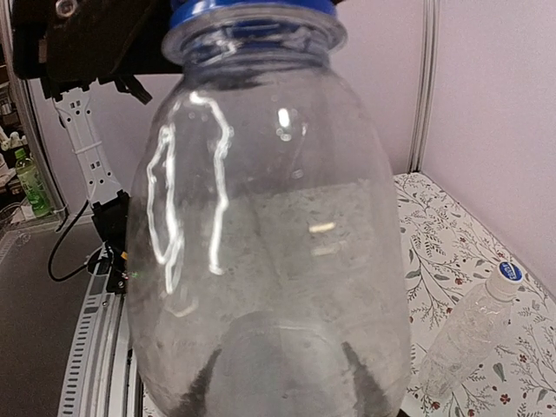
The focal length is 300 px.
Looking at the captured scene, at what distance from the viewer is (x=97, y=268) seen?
0.516m

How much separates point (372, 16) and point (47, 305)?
943mm

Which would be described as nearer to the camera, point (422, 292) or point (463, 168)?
point (422, 292)

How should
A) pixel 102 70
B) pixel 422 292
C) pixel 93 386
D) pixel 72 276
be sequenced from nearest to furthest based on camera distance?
pixel 102 70, pixel 93 386, pixel 422 292, pixel 72 276

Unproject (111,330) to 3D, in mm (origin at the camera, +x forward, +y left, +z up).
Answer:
(399, 271, -200)

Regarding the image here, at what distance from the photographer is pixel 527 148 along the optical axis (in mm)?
434

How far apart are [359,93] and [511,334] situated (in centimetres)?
62.4

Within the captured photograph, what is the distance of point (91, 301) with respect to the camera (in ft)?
1.464

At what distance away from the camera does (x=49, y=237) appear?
1.986 feet

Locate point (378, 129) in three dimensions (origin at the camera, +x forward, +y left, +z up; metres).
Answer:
(0.760, -0.271, 0.210)

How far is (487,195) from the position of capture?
567mm

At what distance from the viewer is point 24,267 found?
511 mm

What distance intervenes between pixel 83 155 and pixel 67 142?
0.300 meters

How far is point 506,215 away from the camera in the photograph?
1.690 feet

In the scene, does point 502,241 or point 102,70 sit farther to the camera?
point 502,241

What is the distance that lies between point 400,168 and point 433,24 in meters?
0.438

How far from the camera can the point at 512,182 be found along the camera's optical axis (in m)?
0.489
